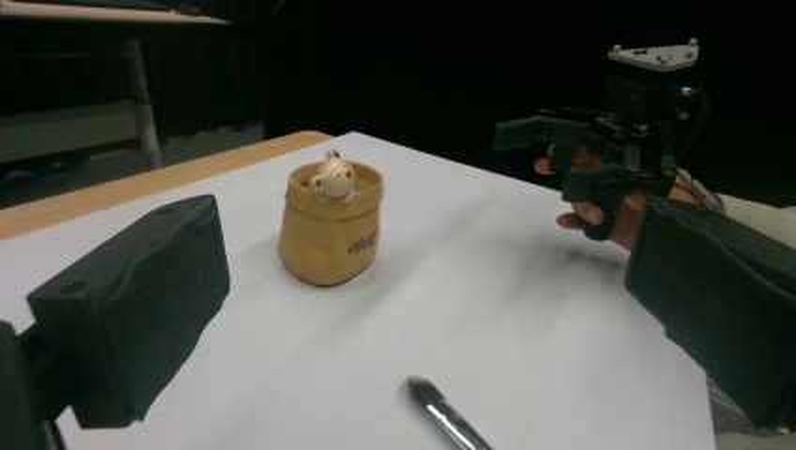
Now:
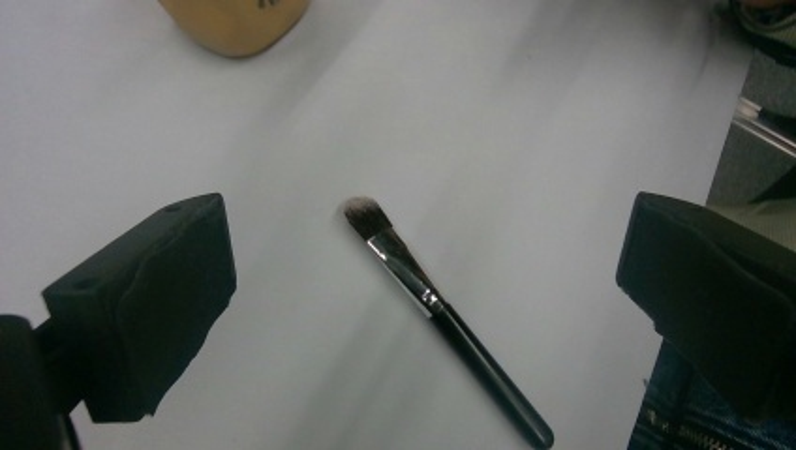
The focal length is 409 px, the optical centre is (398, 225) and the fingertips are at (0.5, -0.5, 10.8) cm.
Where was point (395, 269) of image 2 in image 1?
[454, 427]
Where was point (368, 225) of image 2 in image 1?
[426, 392]
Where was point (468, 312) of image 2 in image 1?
out of view
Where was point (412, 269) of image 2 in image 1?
[467, 429]
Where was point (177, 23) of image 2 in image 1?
[284, 264]
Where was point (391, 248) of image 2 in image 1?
[448, 412]
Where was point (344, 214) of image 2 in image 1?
[406, 384]
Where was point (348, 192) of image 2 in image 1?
[405, 373]
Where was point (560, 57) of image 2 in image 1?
[545, 295]
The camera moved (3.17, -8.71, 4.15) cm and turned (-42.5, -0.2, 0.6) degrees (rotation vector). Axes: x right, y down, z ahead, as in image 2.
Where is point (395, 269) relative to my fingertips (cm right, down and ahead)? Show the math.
In image 1: (454, 427)
Lens distortion: small
With the camera's turn undone = (454, 427) rotated by (42.5, 0.2, -0.6) degrees = (452, 106)
Disparity in y = 106 - 269 = -163 px
Pixels from centre = 106 - 225 = -119 px
Depth = (focal length * move down - pixels from centre * move ahead) / disparity = (409 * (-8.71) - (-119) * 4.15) / (-163) = (-3562.39 - (-493.85)) / (-163) = -3068.54 / (-163) = 18.8 cm
Right of the camera = (x - centre x) * depth / focal length = (395 - 398) * 18.8 / 409 = -0.1 cm
Down from the camera = (y - centre y) * depth / focal length = (269 - 225) * 18.8 / 409 = 2.0 cm
From the fingertips = (right, down, depth) - fingertips = (-0.1, 2.0, 18.8) - (0.5, -0.5, 10.8) = (-0.6, 2.5, 8.0) cm
Between the fingers? no
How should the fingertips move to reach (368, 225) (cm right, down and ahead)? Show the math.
In image 1: (426, 392)
Lens distortion: small
With the camera's turn undone = (426, 392) rotated by (42.5, 0.2, -0.6) degrees = (427, 73)
Disparity in y = 73 - 225 = -152 px
Pixels from centre = 73 - 225 = -152 px
Depth = (focal length * move down - pixels from centre * move ahead) / disparity = (409 * (-8.71) - (-152) * 4.15) / (-152) = (-3562.39 - (-630.8)) / (-152) = -2931.59 / (-152) = 19.3 cm
Right of the camera = (x - centre x) * depth / focal length = (368 - 398) * 19.3 / 409 = -1.4 cm
Down from the camera = (y - centre y) * depth / focal length = (225 - 225) * 19.3 / 409 = 0.0 cm
From the fingertips = (right, down, depth) - fingertips = (-1.4, 0.0, 19.3) - (0.5, -0.5, 10.8) = (-1.9, 0.5, 8.5) cm
Between the fingers? no
